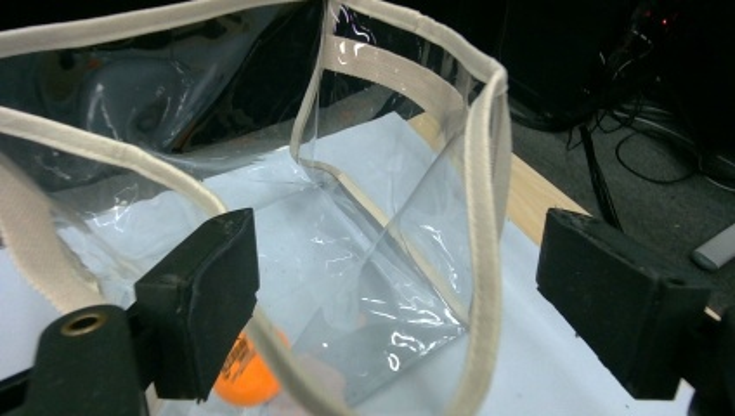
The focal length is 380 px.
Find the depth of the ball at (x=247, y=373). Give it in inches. About 10.3 in.
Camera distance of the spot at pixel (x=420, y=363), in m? About 0.279 m.
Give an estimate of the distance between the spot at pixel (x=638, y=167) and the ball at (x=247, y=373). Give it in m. About 1.552 m.
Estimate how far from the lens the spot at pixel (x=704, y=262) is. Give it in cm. About 107.8 cm.
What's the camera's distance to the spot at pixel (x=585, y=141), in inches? About 56.4 in.
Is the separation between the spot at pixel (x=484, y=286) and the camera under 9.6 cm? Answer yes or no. No.
